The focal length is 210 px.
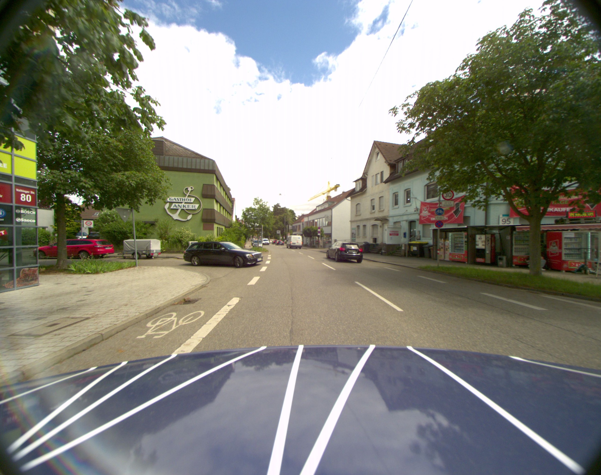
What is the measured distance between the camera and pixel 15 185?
6.72 m

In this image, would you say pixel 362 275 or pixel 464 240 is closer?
pixel 362 275

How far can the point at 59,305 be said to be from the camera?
226 inches

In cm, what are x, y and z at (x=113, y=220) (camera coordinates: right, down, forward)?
(-1824, -188, 2049)

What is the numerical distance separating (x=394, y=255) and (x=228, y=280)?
51.0 ft

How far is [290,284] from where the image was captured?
7.74 meters

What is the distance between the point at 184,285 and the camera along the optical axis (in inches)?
322

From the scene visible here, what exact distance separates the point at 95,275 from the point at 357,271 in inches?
480

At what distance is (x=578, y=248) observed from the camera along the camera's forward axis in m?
10.1

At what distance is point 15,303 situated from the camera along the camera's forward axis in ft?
19.6

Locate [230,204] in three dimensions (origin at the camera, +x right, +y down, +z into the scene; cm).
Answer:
(-1477, -717, 4353)

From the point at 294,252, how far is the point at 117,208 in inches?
664

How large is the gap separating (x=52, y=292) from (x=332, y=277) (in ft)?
32.2

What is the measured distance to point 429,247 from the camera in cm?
1648

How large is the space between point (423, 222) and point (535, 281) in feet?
36.6

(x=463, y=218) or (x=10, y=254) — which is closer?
(x=10, y=254)

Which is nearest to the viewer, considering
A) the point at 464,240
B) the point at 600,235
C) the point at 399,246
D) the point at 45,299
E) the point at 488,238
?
the point at 45,299

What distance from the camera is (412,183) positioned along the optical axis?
19445mm

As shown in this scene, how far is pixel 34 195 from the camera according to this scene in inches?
279

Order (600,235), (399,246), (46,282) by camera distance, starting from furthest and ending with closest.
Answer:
(399,246) > (600,235) > (46,282)

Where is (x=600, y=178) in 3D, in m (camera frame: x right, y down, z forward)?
(7.73, -1.59, 5.46)

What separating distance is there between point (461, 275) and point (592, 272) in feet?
20.7

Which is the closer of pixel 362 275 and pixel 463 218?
pixel 362 275
